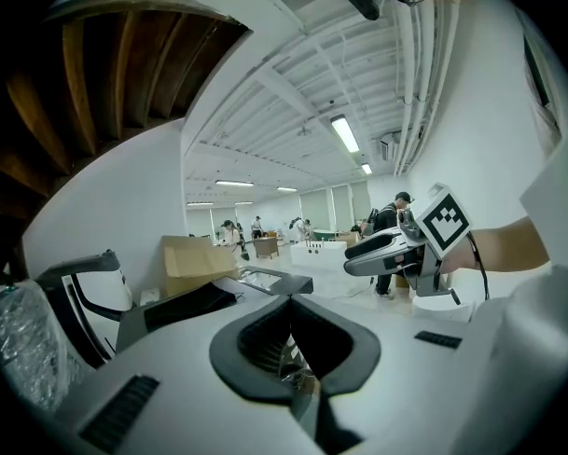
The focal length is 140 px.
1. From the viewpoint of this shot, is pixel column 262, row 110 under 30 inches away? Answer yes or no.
no
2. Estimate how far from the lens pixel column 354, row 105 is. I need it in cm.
145.3 centimeters
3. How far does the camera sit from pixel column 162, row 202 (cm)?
118.1 centimeters
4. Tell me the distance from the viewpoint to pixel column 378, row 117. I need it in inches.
65.0 inches
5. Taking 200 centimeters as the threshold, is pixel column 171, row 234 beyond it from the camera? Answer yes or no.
no
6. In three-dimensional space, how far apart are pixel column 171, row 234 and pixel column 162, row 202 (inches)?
13.6 inches
